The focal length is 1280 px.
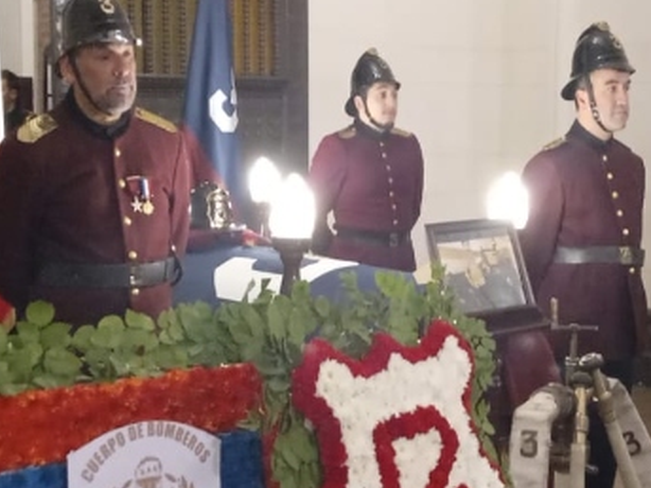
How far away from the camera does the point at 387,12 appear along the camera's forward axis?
6.81 m

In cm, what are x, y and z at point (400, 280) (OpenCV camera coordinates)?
(12, 6, 209)

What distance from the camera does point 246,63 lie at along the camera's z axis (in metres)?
6.29

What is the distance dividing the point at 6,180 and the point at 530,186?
1.72m

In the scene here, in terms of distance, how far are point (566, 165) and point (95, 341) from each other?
2472mm

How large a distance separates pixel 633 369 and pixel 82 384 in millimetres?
2719

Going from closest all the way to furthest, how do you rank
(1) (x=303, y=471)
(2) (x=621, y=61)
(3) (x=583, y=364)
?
(1) (x=303, y=471)
(3) (x=583, y=364)
(2) (x=621, y=61)

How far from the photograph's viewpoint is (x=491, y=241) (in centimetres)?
327

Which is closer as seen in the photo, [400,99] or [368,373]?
[368,373]

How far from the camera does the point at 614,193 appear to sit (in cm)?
401

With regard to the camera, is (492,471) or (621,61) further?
(621,61)

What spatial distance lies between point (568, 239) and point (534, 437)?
68.0 inches

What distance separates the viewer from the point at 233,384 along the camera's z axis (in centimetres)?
193

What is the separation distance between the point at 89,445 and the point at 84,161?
4.74 ft

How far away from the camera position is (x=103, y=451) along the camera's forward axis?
5.85 feet

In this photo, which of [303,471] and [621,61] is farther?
[621,61]

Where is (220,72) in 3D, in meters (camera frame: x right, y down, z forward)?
(-0.42, -0.70, 5.31)

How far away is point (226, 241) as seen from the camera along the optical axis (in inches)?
158

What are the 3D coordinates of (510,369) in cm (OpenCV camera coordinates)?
(45, 31, 308)

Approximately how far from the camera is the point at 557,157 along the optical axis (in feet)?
13.2

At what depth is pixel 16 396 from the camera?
173 cm

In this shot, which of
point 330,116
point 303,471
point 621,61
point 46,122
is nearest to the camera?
point 303,471

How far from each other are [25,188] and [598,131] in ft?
6.10
